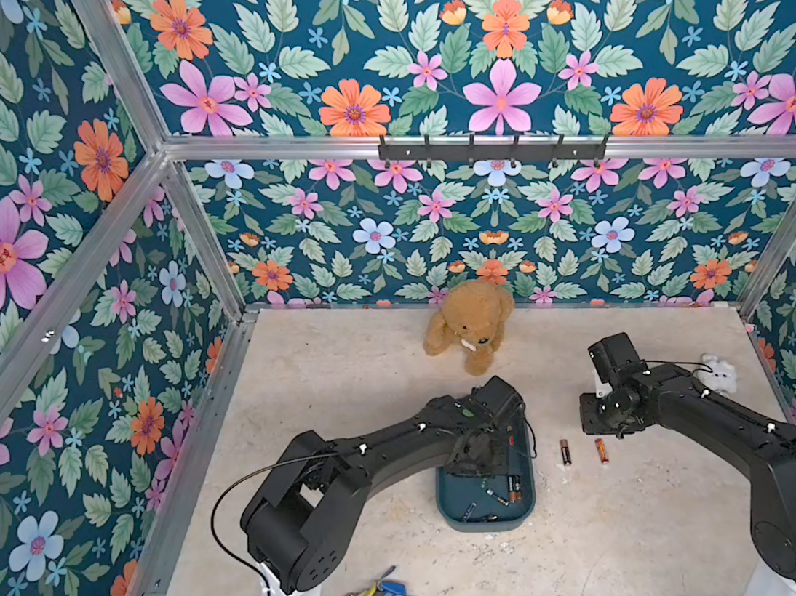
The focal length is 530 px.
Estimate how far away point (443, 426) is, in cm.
64.6
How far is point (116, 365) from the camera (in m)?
0.88
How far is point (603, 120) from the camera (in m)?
0.93
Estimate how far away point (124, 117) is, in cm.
88.4
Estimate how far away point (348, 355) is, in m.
1.15
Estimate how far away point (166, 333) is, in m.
1.01
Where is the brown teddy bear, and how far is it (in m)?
(471, 318), 0.978 m
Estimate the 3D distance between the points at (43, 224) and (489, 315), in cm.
67.6
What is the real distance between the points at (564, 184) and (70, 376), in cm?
88.6
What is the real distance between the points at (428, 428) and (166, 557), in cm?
58.5
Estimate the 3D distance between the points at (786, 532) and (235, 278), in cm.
114.2
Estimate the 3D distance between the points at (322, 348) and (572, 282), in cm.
58.0
